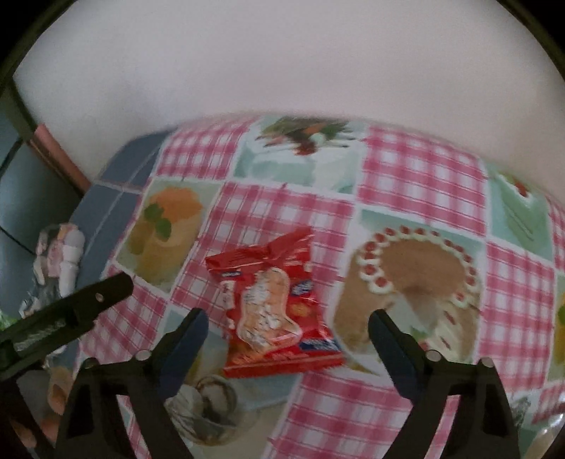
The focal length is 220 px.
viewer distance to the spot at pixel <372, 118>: 20.0 cm
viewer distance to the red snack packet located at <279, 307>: 11.2 cm
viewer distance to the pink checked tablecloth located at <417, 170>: 15.2 cm
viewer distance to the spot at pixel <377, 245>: 14.7 cm
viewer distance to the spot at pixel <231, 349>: 11.9 cm
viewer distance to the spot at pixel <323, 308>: 13.9 cm
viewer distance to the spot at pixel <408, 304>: 12.7 cm
